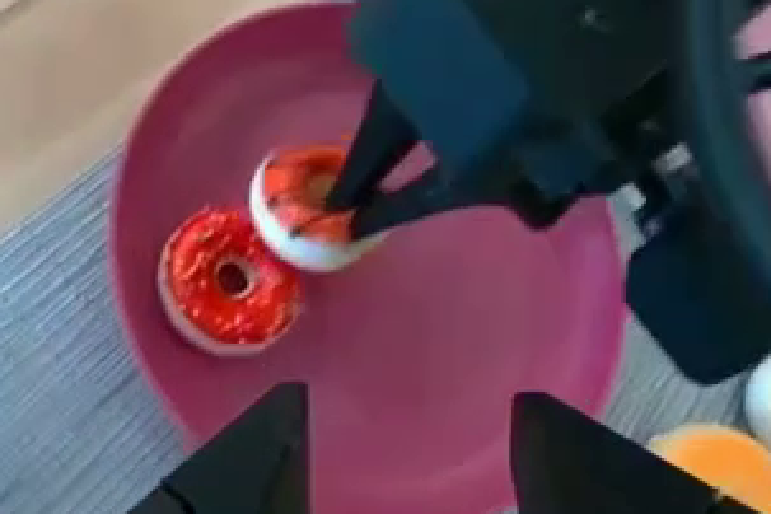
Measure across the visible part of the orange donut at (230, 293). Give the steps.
Real size ~ 5.2 cm
Opposite edges: (175, 229), (269, 343)
Apparent size = sqrt((269 - 175)**2 + (343 - 229)**2) = 148 px
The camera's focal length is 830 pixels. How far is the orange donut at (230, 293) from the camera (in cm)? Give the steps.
Depth = focal length * real size / apparent size = 830 * 5.2 / 148 = 29.2 cm
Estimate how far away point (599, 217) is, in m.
0.350
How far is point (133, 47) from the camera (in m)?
0.331
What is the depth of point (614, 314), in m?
0.339
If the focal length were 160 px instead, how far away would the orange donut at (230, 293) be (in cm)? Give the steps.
Depth = focal length * real size / apparent size = 160 * 5.2 / 148 = 5.6 cm
